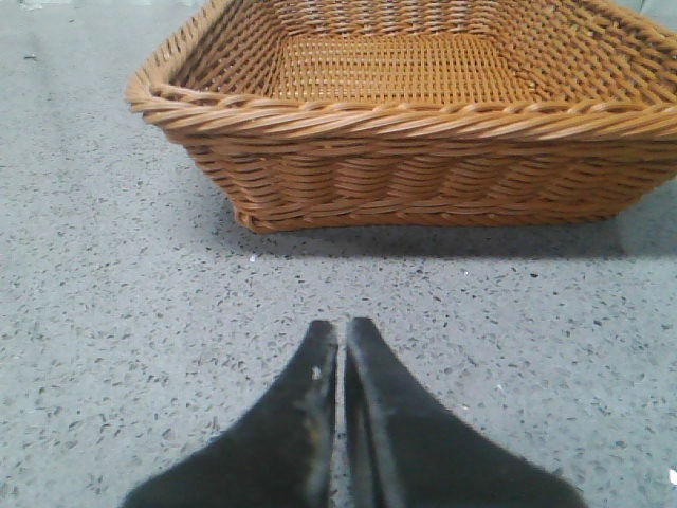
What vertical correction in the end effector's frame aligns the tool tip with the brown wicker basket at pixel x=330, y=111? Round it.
5 cm up
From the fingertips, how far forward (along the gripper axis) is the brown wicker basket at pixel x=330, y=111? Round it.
About 8 cm
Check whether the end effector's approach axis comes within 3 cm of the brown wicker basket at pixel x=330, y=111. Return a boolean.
False
